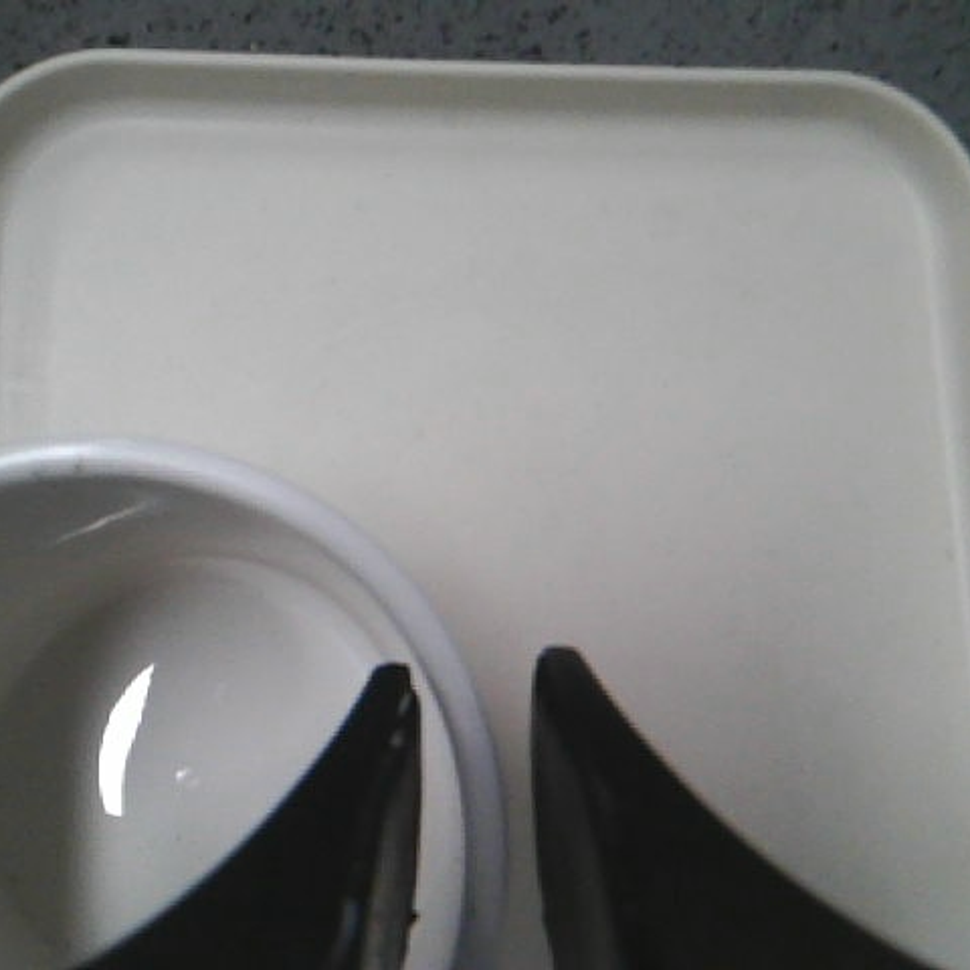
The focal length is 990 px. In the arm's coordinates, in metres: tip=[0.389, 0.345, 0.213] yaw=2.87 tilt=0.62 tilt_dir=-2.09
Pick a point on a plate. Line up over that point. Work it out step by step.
Plate: at (639, 304)
Going straight down, the gripper lands at: (496, 735)
Offset right in the image ≈ 0.049 m
Offset up in the image ≈ 0.089 m
Image right, in the arm's axes = (cos(yaw), sin(yaw)) = (cos(2.87), sin(2.87)) = (-0.963, 0.268)
Image up, in the arm's axes = (-sin(yaw), cos(yaw)) = (-0.268, -0.963)
Move = offset right × image right + offset up × image up = 0.049 × (-0.963, 0.268) + 0.089 × (-0.268, -0.963) = (-0.071, -0.073) m
Target = tip + move = (0.389, 0.345) + (-0.071, -0.073) = (0.318, 0.272) m
Distance to move = √((-0.071)² + (-0.073)²) = 0.102 m
Lined up before moving (within 0.02 m)? 0.102 ≥ 0.02, so no
